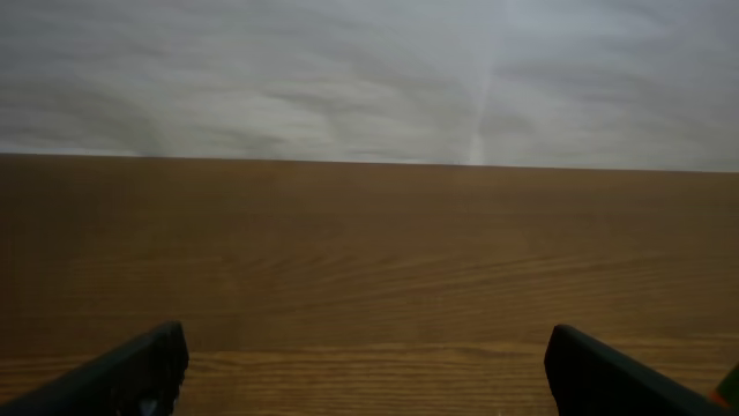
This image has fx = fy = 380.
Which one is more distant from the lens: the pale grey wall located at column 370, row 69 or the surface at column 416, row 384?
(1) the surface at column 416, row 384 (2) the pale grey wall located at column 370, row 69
2
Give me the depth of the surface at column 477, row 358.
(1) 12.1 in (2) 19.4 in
1
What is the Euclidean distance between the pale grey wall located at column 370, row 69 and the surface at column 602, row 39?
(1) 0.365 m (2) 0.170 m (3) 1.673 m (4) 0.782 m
1
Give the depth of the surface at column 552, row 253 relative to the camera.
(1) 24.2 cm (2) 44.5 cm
2
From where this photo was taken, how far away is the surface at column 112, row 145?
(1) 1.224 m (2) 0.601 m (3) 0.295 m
2
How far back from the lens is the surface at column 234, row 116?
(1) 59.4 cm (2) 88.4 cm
1
